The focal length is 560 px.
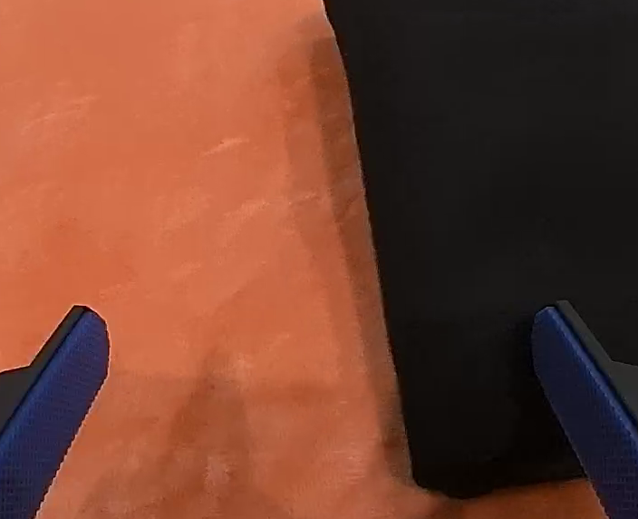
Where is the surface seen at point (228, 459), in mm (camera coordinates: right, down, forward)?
(-23, 53, 142)

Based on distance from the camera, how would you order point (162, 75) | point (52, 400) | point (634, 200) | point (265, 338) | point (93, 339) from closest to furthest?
1. point (52, 400)
2. point (93, 339)
3. point (634, 200)
4. point (265, 338)
5. point (162, 75)

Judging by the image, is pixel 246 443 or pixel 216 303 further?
pixel 216 303

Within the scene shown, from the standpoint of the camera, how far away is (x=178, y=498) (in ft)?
0.45

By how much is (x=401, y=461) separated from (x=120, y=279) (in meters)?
0.11

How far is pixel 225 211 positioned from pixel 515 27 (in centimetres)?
12.0

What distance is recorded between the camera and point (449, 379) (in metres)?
0.13

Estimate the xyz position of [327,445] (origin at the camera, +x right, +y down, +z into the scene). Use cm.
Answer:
(0.2, 4.9, 14.2)

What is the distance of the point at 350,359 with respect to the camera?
15.7 centimetres

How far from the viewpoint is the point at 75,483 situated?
5.44 inches

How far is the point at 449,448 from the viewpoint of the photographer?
123mm

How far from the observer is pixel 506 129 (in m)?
0.15

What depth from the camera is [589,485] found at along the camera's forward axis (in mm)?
125

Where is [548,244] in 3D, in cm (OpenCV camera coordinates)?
(5.8, -0.2, 13.6)

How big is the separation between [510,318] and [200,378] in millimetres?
86

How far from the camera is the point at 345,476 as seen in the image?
13.7 cm

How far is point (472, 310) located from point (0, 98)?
262 mm

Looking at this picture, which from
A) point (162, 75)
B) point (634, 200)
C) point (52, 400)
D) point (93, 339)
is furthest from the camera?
point (162, 75)

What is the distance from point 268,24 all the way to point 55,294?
0.17m

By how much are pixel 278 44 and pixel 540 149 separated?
15.2 centimetres

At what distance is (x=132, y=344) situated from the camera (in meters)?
0.17

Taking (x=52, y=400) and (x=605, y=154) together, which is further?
(x=605, y=154)

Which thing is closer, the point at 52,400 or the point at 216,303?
the point at 52,400
